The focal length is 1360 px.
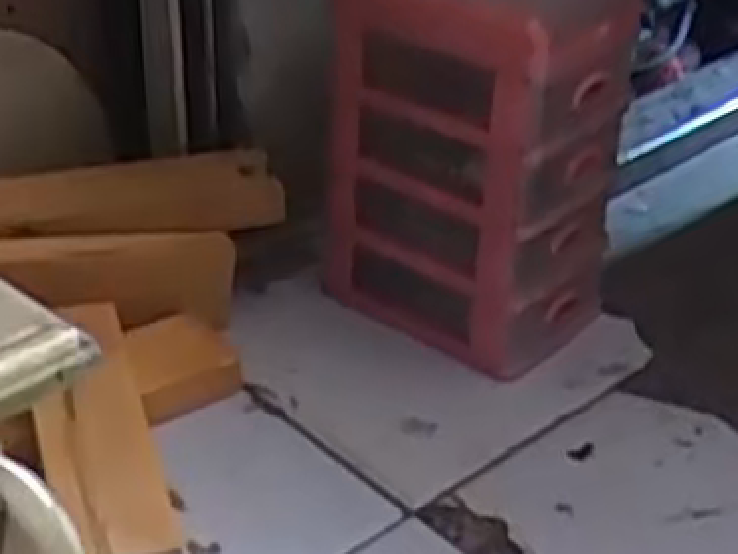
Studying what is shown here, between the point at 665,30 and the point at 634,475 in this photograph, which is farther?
the point at 665,30

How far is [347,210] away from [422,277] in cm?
7.5

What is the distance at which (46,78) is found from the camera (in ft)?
3.395

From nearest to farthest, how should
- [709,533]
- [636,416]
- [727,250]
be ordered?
1. [709,533]
2. [636,416]
3. [727,250]

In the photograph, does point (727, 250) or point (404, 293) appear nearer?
point (404, 293)

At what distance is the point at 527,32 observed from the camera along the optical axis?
855 millimetres

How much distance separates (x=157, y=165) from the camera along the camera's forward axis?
101.8 cm

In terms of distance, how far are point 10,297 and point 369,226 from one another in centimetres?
64.2

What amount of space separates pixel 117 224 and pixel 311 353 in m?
0.170

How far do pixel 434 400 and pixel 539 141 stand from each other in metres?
0.194

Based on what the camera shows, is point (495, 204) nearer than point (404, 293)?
Yes

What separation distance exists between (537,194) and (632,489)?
0.199 meters

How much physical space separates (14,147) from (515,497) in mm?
487

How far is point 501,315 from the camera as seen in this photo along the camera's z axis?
0.959 m

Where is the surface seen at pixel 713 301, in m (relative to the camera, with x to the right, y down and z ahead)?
(0.264, 0.018, 1.076)

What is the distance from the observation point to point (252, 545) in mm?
841

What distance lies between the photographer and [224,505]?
34.05 inches

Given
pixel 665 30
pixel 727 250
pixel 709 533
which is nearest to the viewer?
pixel 709 533

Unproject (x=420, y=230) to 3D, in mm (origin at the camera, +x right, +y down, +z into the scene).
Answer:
(37, -34, 1003)

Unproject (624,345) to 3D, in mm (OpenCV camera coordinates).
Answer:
(188, 50, 1032)

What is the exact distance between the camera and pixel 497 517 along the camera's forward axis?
34.32 inches

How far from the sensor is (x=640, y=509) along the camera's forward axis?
88.3 cm

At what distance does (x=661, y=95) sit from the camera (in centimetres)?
138.1
